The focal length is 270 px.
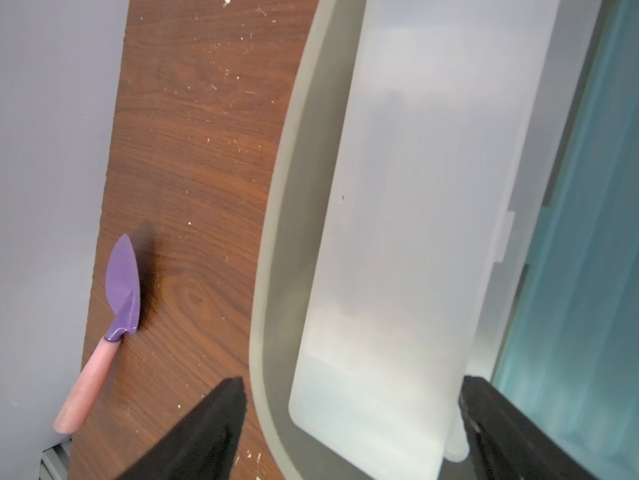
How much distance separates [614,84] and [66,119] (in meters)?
0.479

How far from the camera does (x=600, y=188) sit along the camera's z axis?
0.109m

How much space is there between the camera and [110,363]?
1.005ft

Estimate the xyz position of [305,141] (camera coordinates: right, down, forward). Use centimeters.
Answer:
(-0.6, -4.1, 12.0)

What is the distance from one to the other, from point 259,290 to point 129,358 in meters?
0.267

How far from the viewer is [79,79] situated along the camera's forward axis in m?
0.327

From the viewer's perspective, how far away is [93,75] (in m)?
0.333

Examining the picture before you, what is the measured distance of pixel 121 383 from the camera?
308 millimetres

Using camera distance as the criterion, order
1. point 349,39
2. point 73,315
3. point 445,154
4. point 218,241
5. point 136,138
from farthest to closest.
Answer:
1. point 73,315
2. point 136,138
3. point 218,241
4. point 349,39
5. point 445,154

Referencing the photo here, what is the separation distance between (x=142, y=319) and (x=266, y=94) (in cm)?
24.4

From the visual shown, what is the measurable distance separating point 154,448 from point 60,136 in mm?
398

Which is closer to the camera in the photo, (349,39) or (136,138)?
(349,39)

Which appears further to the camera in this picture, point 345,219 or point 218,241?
point 218,241

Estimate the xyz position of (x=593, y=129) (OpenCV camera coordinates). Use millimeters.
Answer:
(121, -46, 110)

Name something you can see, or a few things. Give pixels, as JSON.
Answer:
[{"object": "white case", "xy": [422, 207]}]

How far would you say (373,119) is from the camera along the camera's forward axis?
0.110m

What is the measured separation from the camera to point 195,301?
0.821 ft

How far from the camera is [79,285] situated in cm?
38.4
